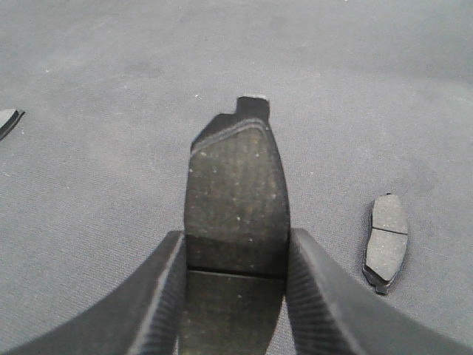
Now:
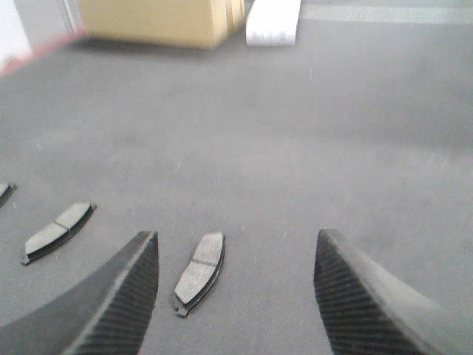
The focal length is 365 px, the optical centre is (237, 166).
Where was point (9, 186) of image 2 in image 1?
[16, 111]
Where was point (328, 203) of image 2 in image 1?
[361, 141]
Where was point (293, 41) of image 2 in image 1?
out of view
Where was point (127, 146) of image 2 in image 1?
[140, 73]
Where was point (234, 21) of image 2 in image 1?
out of view
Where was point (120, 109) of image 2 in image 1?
[133, 32]
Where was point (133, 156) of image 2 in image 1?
[147, 84]
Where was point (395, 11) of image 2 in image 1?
out of view
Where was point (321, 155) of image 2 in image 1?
[355, 89]
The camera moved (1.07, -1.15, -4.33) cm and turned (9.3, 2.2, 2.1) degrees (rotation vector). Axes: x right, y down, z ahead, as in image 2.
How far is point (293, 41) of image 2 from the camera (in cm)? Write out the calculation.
In image 1: out of view, so can't triangulate
Depth ≈ 101.9 cm
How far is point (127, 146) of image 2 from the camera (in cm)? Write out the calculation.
In image 1: (140, 73)
Lens distortion: small
Corrected for the turn = (140, 73) rotated by (-9.3, -2.2, -2.1) degrees = (125, 137)
Disparity in y = 137 - 146 = -9 px, too small to triangulate
Depth ≈ 65.4 cm
